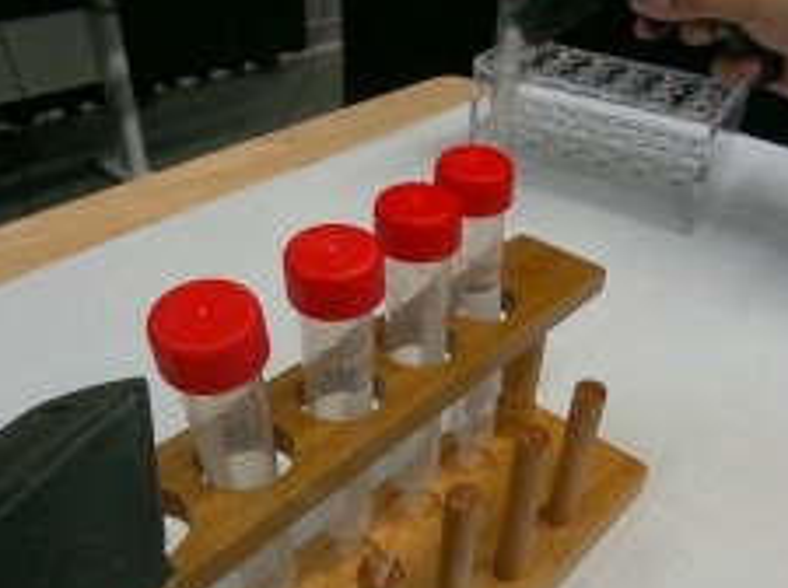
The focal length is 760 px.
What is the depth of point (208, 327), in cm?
13.9
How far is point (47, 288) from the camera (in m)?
0.373
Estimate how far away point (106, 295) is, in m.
0.371
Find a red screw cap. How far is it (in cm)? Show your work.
Location: (204, 320)
Endpoints: (192, 282), (223, 389)
Apparent span = sqrt((223 - 192)^2 + (389 - 282)^2) = 111 px
Real span ≈ 2.2 cm
Depth = focal length * real span / apparent span = 760 * 2.2 / 111 = 15.1 cm
